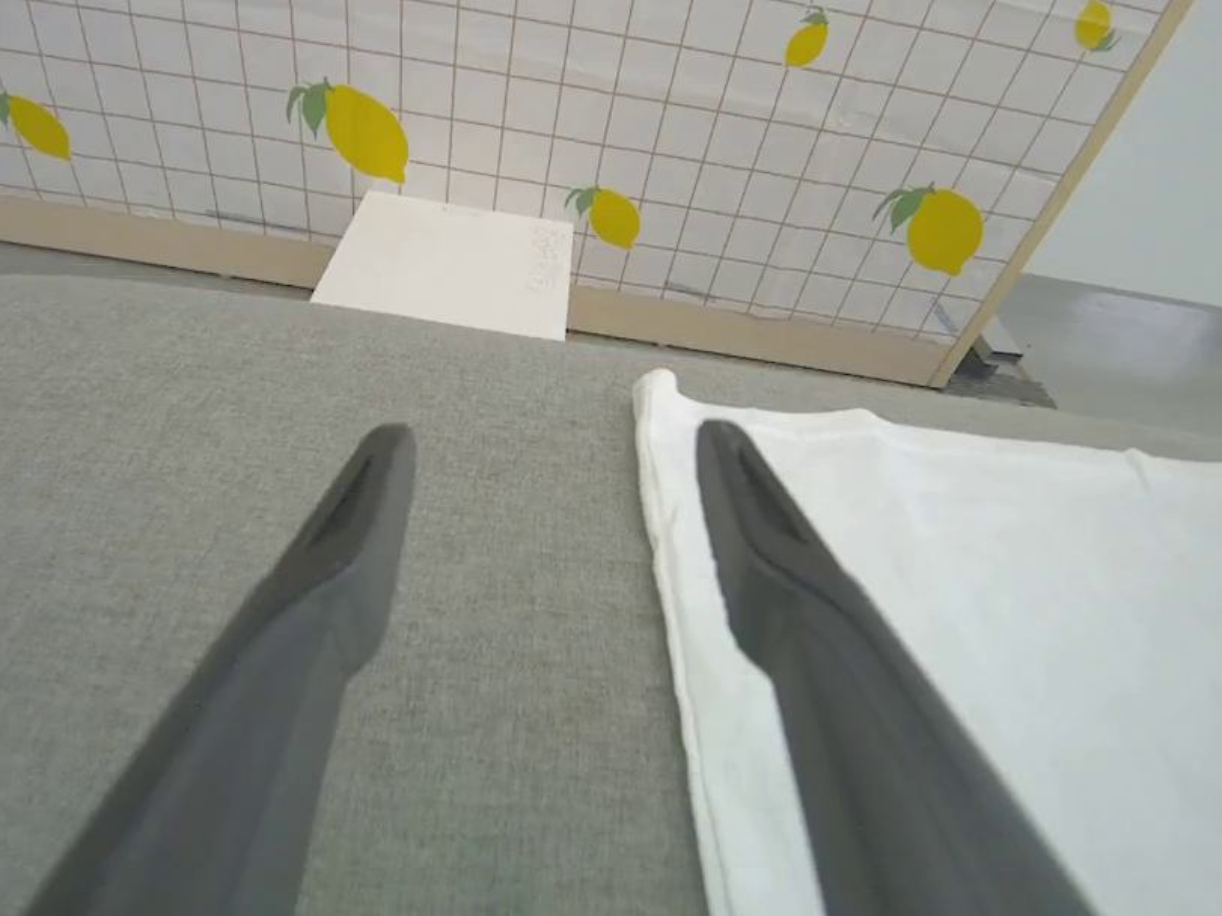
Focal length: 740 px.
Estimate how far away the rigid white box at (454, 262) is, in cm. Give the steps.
True span: about 22.1 cm
Opposite edges: (339, 244), (570, 280)
Apparent span = sqrt((570 - 339)^2 + (280 - 244)^2) = 234 px
Depth = focal length * true span / apparent span = 740 * 22.1 / 234 = 69.9 cm
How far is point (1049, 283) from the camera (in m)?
0.996
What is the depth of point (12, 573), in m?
0.192
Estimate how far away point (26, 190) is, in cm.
80.6
